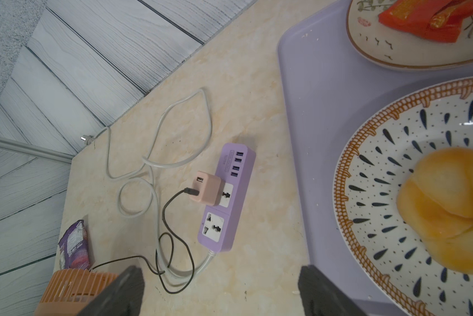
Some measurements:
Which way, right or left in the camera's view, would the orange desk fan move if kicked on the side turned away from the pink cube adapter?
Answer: right
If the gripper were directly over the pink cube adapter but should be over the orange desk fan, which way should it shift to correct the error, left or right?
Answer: left
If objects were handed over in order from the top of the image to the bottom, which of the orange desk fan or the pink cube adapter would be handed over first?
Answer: the pink cube adapter
